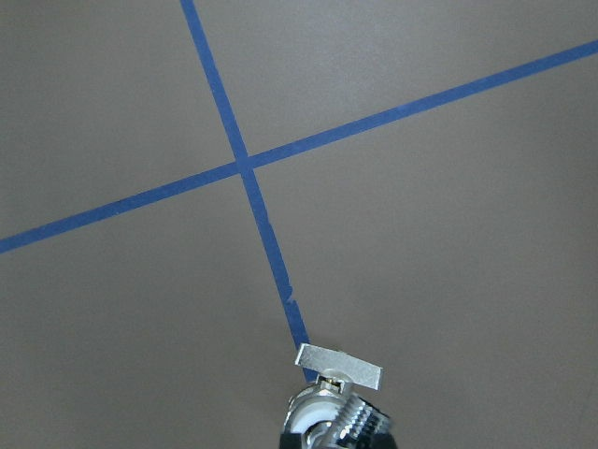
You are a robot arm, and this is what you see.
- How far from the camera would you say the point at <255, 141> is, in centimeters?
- Estimated at 32.5 centimeters.
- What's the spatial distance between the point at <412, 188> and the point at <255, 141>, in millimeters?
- I'd say 121 millimeters.
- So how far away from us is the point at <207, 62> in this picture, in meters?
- 0.340 meters, roughly.
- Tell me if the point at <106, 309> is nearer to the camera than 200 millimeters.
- no
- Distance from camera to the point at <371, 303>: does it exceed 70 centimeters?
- no
